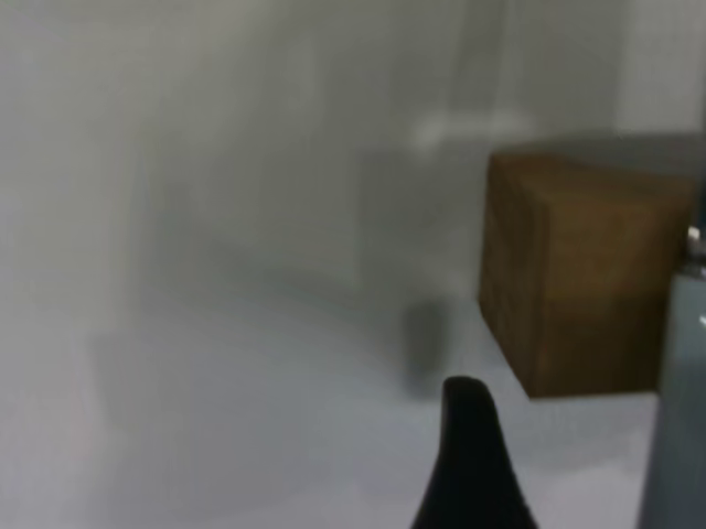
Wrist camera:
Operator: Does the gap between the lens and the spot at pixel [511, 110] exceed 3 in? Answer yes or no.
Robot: Yes
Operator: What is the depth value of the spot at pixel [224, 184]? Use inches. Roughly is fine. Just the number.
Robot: 5
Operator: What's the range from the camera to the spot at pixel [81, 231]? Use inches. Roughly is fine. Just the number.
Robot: 5
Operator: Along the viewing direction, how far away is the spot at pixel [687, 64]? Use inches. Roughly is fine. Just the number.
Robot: 5
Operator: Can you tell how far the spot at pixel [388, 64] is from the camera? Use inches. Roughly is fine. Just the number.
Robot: 5
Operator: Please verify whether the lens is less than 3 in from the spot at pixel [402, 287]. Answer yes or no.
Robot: No
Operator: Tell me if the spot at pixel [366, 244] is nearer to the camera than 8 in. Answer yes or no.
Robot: Yes
